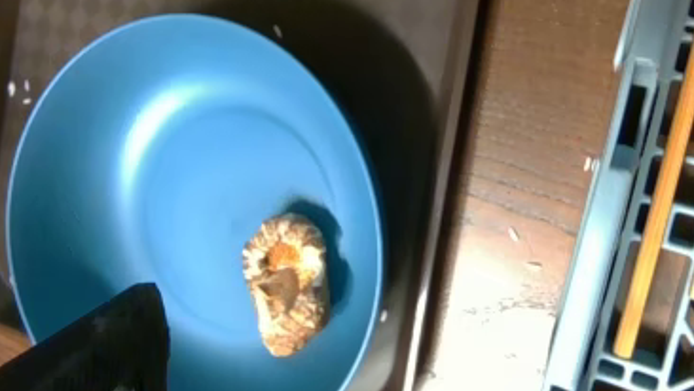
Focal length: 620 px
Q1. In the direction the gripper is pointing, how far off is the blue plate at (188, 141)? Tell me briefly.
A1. 213 mm from the fingertips.

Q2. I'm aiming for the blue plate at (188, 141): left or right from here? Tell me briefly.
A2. From what I can see, left.

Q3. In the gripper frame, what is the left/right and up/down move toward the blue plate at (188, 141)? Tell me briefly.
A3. You'd move 132 mm to the left and 78 mm down.

